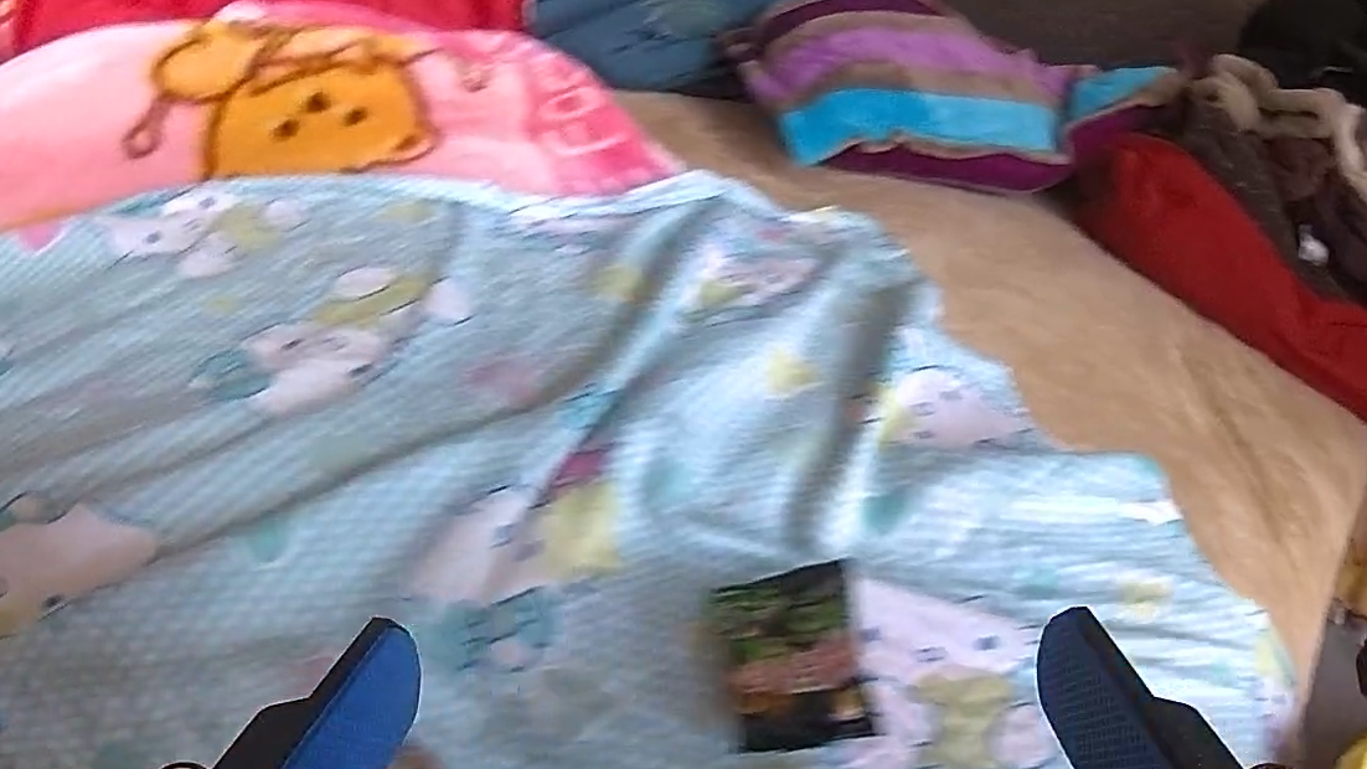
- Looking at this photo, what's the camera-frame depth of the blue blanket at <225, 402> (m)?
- I'd estimate 0.266 m.
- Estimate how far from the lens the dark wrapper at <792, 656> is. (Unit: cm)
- The camera is 24.0 cm from the dark wrapper at <792, 656>.
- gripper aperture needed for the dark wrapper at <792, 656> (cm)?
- Something like 4.5 cm.
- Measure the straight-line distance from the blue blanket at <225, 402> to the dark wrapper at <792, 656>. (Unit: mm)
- It comes to 243 mm.
